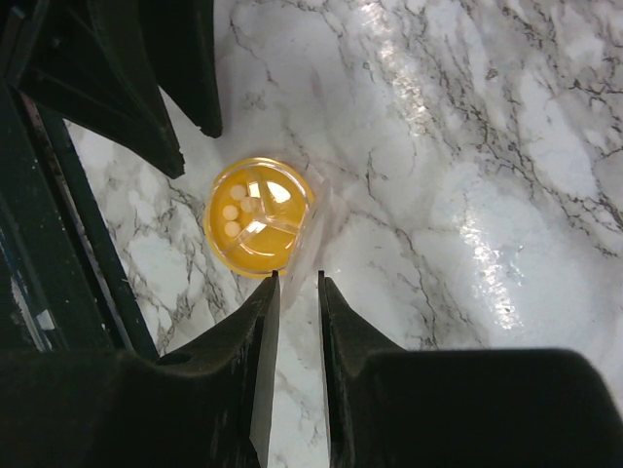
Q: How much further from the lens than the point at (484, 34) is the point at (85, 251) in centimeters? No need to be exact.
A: Approximately 9 centimetres
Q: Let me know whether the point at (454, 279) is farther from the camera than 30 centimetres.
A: No
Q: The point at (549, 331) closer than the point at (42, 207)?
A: Yes
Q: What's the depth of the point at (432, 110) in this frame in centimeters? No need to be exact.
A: Approximately 22 centimetres
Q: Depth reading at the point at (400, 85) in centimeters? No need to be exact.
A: Approximately 22 centimetres
